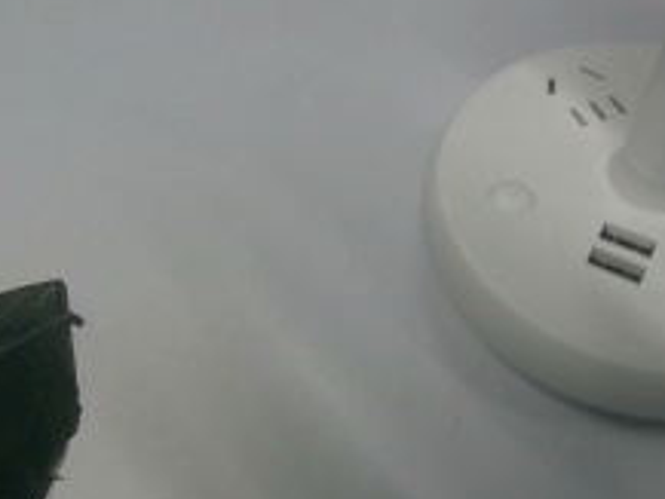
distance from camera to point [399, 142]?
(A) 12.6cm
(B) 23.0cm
(B)
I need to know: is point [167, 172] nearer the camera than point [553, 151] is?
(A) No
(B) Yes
(A)
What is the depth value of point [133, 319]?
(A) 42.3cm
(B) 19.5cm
(B)
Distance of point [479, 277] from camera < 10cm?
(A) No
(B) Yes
(A)
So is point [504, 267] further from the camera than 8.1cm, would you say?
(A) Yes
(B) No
(A)
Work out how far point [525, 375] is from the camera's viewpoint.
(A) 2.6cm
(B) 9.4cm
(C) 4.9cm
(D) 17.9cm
(D)
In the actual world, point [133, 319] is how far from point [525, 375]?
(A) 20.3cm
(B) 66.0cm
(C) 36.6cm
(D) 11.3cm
(D)
